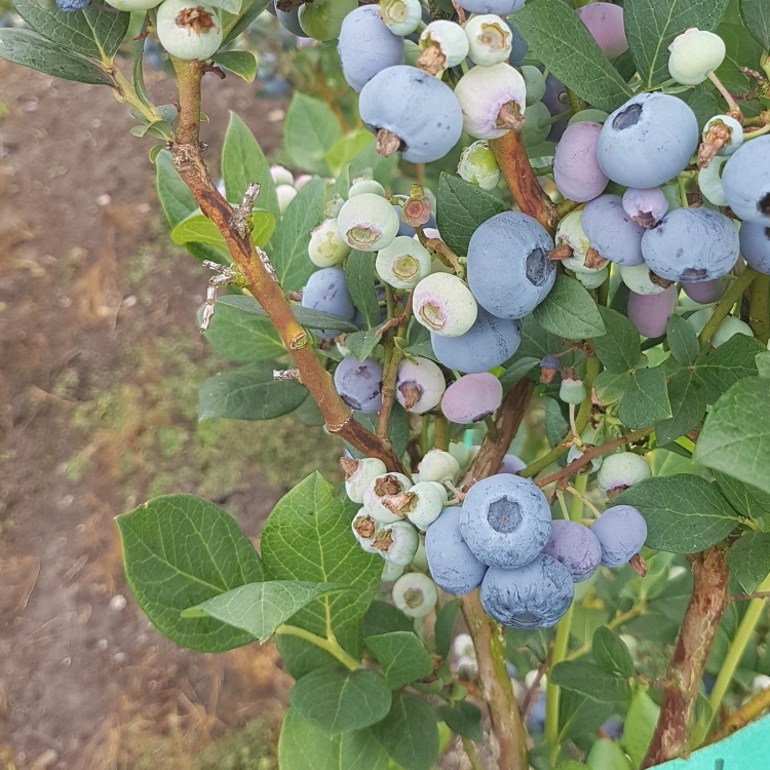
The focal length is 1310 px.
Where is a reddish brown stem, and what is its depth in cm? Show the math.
Position in the image: (262, 270)
Edges: (176, 60), (391, 468)
Size in pixels = sqrt((391 - 176)^2 + (468 - 60)^2) = 461 px
True size: about 7.4 cm
Distance = focal length * true size / size in pixels = 1310 * 7.4 / 461 = 21.0 cm
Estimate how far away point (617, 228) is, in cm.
19.4
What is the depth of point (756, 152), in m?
0.178
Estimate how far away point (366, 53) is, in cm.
18.7
